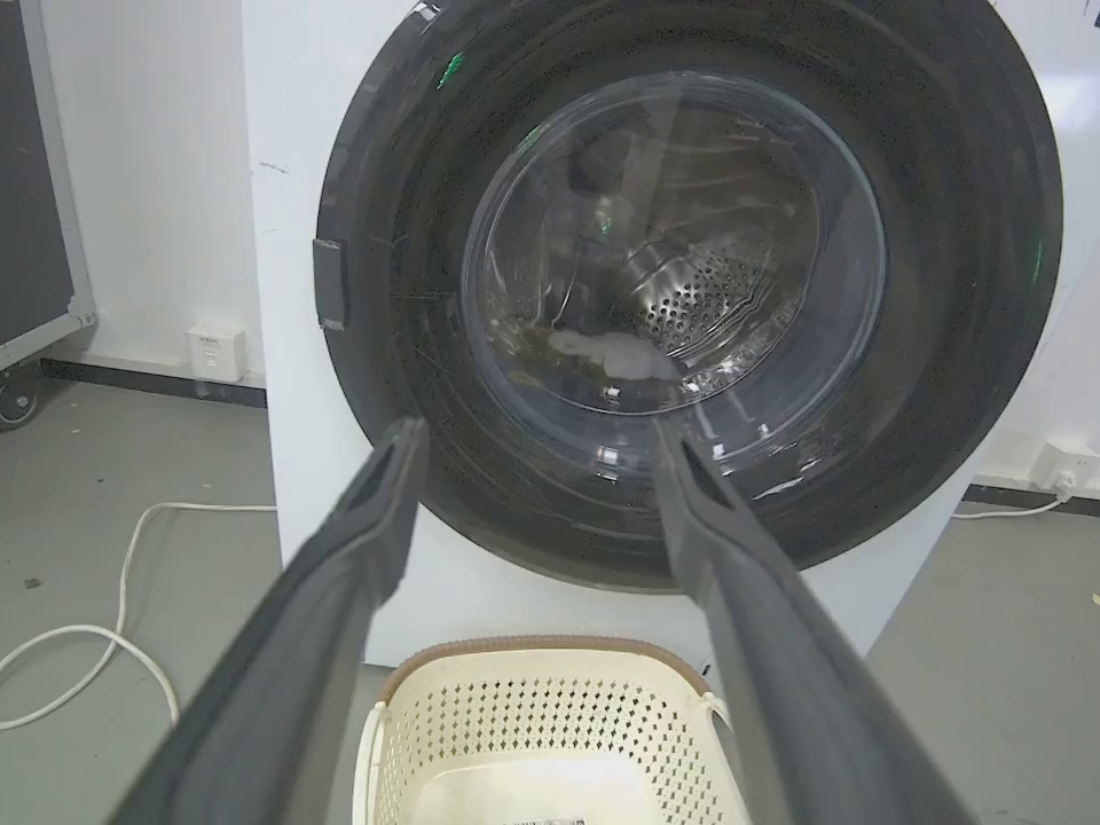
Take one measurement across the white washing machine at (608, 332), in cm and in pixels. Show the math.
Physical size ~ 54.9 cm
Edge pixels: (265, 332), (1043, 332)
Apparent size = 1043 - 265 = 778 px
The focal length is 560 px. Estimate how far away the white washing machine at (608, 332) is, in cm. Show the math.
Depth = focal length * physical size / apparent size = 560 * 54.9 / 778 = 39.5 cm
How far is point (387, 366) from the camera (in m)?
0.415
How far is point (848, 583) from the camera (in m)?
0.532
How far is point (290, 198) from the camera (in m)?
0.389
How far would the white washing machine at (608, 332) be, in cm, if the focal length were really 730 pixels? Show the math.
Depth = focal length * physical size / apparent size = 730 * 54.9 / 778 = 51.5 cm
